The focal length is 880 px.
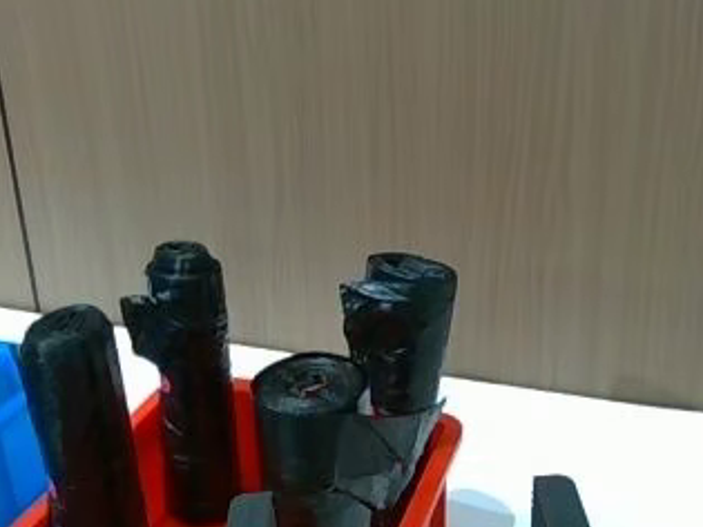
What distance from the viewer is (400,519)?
407 mm

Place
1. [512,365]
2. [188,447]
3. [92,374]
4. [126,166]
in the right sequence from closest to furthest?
[92,374], [188,447], [512,365], [126,166]

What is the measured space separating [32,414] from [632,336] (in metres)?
0.39

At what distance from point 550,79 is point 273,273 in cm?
25.5

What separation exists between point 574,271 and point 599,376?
0.265 ft

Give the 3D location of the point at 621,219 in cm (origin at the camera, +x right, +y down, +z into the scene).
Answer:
(17.5, -2.8, 56.3)

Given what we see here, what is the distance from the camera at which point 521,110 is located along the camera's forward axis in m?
0.56

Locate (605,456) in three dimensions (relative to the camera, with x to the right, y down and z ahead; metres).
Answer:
(0.162, 0.123, 0.557)

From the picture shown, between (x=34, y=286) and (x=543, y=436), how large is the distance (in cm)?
44.2

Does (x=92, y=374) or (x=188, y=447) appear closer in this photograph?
(x=92, y=374)

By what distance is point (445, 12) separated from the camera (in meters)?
0.55

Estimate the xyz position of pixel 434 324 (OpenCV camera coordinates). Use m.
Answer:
(0.040, 0.029, 0.419)

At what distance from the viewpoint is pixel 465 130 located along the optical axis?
57.7cm

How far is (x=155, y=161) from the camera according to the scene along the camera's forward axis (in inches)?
26.31

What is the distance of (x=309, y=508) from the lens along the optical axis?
327 mm

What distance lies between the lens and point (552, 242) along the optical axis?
585mm

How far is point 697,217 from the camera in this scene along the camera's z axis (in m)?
0.55

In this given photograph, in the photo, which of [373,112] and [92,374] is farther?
[373,112]

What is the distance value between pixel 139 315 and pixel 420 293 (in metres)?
0.14

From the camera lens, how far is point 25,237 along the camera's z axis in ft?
2.42

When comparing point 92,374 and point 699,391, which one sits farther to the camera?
point 699,391

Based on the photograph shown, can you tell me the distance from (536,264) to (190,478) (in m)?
0.27

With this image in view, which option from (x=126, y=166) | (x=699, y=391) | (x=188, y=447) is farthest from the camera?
(x=126, y=166)
